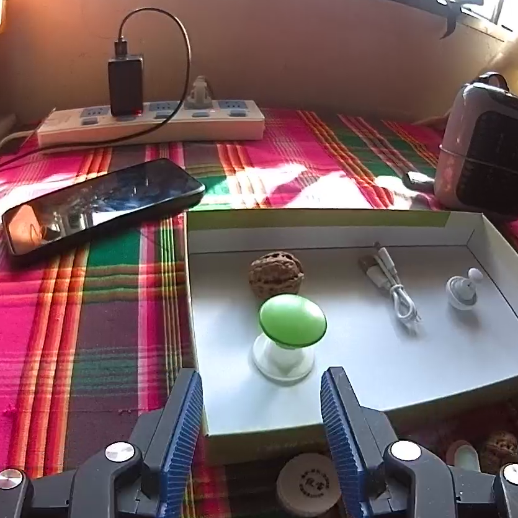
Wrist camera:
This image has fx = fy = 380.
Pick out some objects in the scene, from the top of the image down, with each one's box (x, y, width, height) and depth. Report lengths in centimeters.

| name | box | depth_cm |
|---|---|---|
| black charger | [107, 37, 36, 80] | 33.9 |
| small white plastic object | [185, 75, 28, 34] | 39.8 |
| white power strip | [37, 100, 228, 47] | 38.6 |
| black smartphone | [2, 159, 203, 103] | 25.0 |
| small white plastic object | [446, 267, 39, 43] | 23.5 |
| green and white knob | [251, 294, 77, 91] | 17.9 |
| small white plastic object | [251, 333, 64, 52] | 19.1 |
| small white plastic object | [277, 453, 64, 65] | 13.6 |

